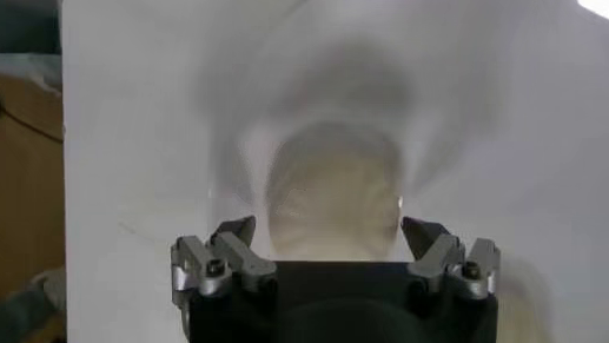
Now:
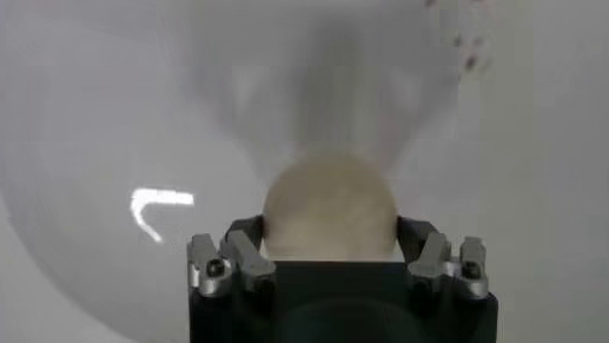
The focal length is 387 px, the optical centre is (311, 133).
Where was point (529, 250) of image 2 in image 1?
out of view
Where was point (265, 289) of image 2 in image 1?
on the gripper
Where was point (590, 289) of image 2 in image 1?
out of view
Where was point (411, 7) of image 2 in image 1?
out of view
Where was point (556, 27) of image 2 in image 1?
out of view
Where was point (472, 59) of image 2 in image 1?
out of view
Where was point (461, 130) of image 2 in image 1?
out of view
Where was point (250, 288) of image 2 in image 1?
on the gripper
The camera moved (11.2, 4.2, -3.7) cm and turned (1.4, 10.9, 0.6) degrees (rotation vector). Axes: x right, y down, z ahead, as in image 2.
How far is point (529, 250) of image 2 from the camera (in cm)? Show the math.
Same point in image 1: out of view, so can't triangulate
Estimated depth ≈ 34.3 cm
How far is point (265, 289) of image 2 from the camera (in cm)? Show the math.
Same point in image 1: it moves with the camera, so can't triangulate
Estimated depth ≈ 14.8 cm
